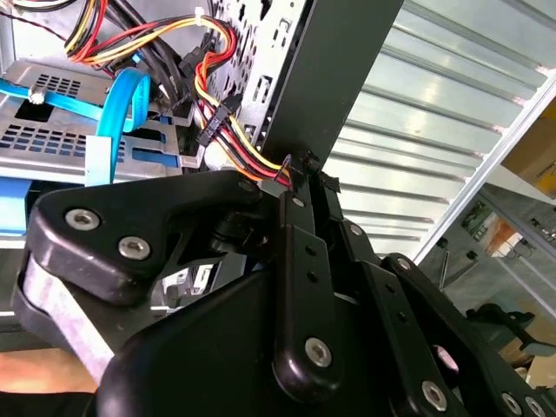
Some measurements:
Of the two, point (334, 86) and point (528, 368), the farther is point (528, 368).
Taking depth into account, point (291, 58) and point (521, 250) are 2.61 meters apart.
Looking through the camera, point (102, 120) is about 0.12 meters away.
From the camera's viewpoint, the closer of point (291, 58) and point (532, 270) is point (291, 58).
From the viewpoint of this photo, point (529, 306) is 2.17 meters away.
